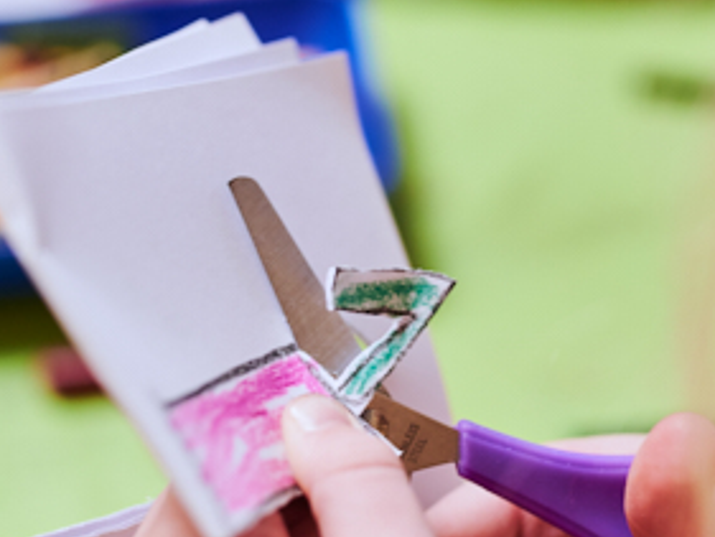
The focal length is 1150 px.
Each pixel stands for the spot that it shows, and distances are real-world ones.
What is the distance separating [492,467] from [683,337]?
0.07 metres

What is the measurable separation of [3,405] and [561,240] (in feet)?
0.91

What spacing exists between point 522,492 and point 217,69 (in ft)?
0.44

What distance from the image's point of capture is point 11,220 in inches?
9.2

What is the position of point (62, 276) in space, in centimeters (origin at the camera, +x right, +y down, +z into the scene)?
(-6, 0, 23)

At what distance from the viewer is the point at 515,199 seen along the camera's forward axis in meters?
0.61

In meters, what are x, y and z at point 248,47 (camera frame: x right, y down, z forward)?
(-0.03, -0.06, 0.30)

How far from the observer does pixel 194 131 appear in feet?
0.88

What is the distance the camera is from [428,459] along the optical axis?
0.30m

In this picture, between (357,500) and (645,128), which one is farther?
(645,128)

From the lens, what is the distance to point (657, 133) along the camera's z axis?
2.07 ft

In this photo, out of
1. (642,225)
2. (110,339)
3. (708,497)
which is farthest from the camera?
(642,225)

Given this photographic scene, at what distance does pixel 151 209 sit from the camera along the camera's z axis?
0.84 ft

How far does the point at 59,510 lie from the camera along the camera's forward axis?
470 mm

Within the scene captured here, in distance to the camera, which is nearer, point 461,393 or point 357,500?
point 357,500

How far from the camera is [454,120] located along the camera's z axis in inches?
26.0

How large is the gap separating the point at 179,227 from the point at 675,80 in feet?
1.54

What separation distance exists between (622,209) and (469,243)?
0.08 m

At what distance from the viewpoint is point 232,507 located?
0.24m

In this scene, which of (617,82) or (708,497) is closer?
(708,497)

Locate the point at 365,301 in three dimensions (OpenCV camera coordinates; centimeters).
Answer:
(0, 1, 29)

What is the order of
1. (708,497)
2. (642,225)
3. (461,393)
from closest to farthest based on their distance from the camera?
1. (708,497)
2. (461,393)
3. (642,225)
